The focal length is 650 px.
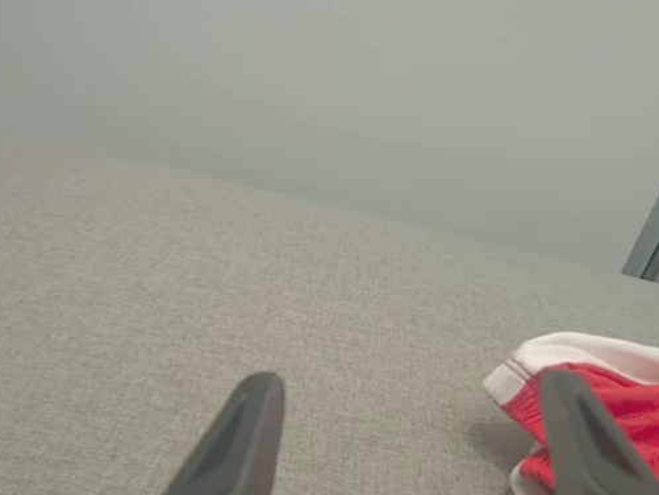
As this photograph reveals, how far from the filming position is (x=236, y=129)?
738 mm

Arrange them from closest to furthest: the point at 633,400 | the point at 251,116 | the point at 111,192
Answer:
the point at 633,400 → the point at 111,192 → the point at 251,116

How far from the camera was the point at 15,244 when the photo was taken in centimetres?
34.1

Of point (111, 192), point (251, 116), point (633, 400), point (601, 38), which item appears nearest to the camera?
point (633, 400)

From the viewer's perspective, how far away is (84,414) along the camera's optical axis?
0.791ft

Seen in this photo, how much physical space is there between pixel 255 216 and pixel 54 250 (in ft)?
0.410

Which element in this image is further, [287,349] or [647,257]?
[647,257]

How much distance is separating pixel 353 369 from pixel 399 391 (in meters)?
0.023

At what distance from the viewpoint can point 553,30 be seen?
2.167 feet

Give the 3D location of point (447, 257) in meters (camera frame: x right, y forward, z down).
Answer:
(0.077, 0.421, 0.007)

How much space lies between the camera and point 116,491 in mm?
214

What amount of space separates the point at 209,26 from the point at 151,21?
0.186 feet

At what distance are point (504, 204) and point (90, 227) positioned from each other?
1.643 feet

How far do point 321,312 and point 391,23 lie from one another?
0.441 meters

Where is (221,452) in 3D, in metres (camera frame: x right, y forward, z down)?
(-0.014, 0.088, 0.027)

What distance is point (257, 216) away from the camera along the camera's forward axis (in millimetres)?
427

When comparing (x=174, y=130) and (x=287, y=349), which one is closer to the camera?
(x=287, y=349)

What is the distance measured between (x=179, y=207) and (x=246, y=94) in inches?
12.99

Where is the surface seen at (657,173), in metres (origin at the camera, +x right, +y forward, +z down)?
(0.372, 0.712, -0.086)

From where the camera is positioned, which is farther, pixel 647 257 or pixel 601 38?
pixel 647 257

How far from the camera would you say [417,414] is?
26.4 cm

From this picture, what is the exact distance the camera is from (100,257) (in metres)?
0.340

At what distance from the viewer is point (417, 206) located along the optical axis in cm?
75.5
